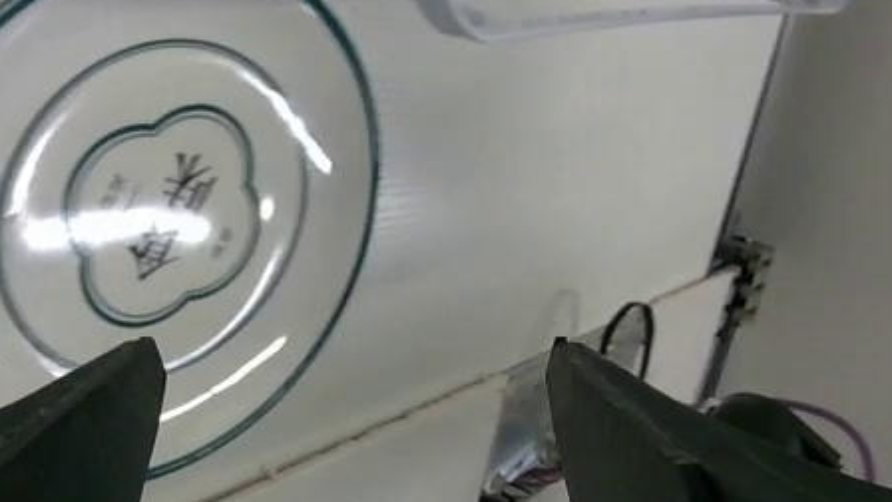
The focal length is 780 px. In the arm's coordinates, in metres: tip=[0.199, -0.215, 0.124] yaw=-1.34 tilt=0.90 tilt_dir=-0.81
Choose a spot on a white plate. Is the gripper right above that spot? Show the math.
White plate: at (136, 156)
Where the gripper would land: (40, 191)
Error right in the image ~ 0.031 m
Error up in the image ~ 0.003 m
Image right, in the arm's axes = (cos(yaw), sin(yaw)) = (cos(-1.34), sin(-1.34)) = (0.229, -0.973)
Image up, in the arm's axes = (-sin(yaw), cos(yaw)) = (0.973, 0.229)
Move = error right * image right + error up * image up = 0.031 * (0.229, -0.973) + 0.003 * (0.973, 0.229) = (0.010, -0.029) m
Goal = tip + move = (0.199, -0.215) + (0.010, -0.029) = (0.209, -0.244) m
Length of the move = sqrt(0.010**2 + (-0.029)**2) = 0.031 m
Lined up (within 0.02 m)? 0.031 >= 0.02, so no
